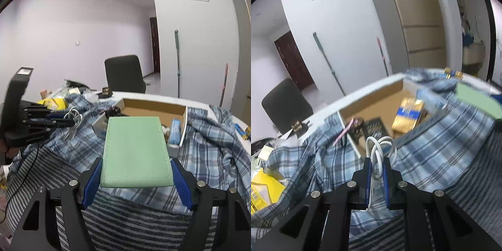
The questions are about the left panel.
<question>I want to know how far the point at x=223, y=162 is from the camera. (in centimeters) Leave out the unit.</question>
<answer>18.2</answer>
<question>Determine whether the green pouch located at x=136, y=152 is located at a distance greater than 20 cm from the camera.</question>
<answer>No.</answer>
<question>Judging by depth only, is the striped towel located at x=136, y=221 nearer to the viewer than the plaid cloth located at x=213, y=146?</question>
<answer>Yes.</answer>
